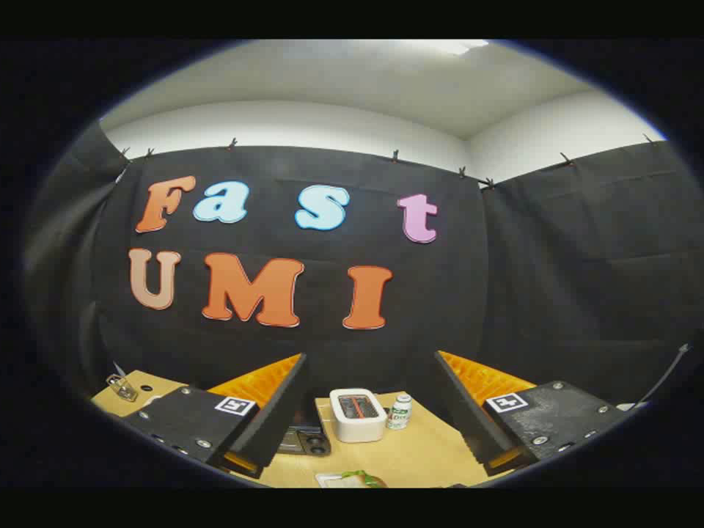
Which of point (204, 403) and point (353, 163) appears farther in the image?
point (353, 163)

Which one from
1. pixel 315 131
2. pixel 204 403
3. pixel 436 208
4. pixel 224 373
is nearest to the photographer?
pixel 204 403

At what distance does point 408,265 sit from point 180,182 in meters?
0.973

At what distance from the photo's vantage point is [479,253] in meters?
0.945

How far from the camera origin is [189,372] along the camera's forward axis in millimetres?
684

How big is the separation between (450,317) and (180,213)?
3.828 feet

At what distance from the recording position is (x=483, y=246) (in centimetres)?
95.2

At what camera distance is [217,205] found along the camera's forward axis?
2.437 ft

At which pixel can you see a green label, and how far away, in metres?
(400, 412), 0.562 metres

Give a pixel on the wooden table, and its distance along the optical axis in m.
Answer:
(423, 446), 0.455 m

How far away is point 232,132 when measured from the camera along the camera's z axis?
104.0 centimetres

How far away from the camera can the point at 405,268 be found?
2.859ft

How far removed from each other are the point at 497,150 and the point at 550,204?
0.677 m

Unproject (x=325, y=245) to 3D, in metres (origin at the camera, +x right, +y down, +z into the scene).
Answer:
(-0.089, -0.073, 0.816)

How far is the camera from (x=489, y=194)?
957 mm

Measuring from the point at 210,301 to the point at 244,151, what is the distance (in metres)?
0.646

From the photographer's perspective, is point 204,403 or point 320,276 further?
point 320,276

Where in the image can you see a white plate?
(350, 478)

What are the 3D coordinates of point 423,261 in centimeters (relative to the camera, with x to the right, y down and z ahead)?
(27.1, -1.3, 88.7)

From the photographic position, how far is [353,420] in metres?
0.484

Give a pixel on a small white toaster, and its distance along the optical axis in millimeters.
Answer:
(357,414), 513 millimeters
